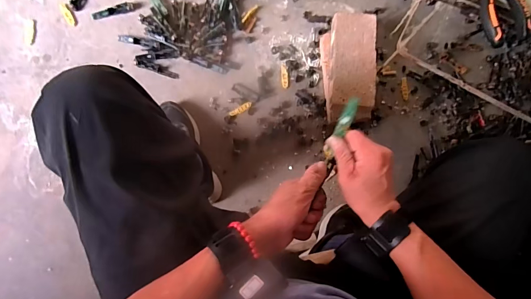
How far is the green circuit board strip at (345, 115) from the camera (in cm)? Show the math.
Edge pixels: (357, 98), (336, 137)
True size: about 5.1 cm
Size in pixels = sqrt((357 - 336)^2 + (137 - 98)^2) = 44 px
Focal length: about 330 px
Depth = focal length * true size / size in pixels = 330 * 5.1 / 44 = 38.2 cm
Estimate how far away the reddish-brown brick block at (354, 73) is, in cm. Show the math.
Edge pixels: (362, 13), (358, 121)
True size: about 27.1 cm
Size in pixels = sqrt((362 - 358)^2 + (121 - 13)^2) = 108 px
Depth = focal length * true size / size in pixels = 330 * 27.1 / 108 = 82.8 cm
